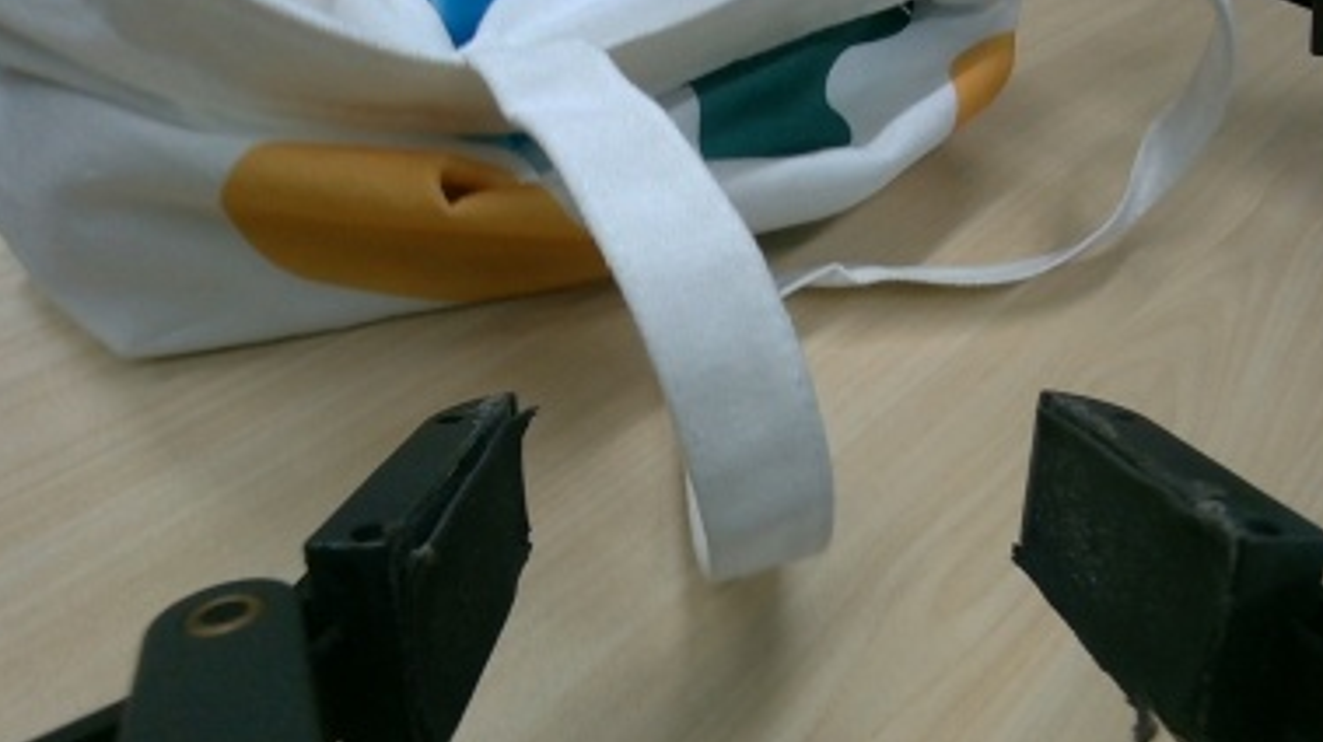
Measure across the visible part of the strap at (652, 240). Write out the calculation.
Physical size ≈ 10.2 cm
Opposite edges: (560, 43), (799, 554)
Size in pixels = √((799 - 560)² + (554 - 43)²) = 564 px
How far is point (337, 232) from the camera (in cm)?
16.7
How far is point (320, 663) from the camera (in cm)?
6.5
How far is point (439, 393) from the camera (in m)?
0.195
